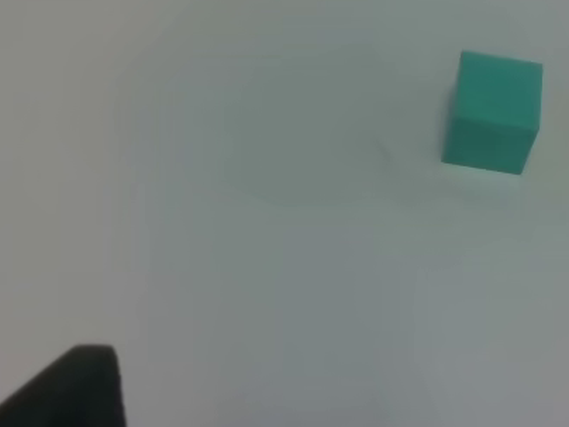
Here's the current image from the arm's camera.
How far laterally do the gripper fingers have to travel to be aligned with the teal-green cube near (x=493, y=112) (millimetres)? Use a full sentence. The lateral shift required before the jaws line up with the teal-green cube near (x=493, y=112) is 49 millimetres to the right.
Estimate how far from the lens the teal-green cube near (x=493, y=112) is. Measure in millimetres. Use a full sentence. The camera depth at the teal-green cube near (x=493, y=112) is 386 millimetres.
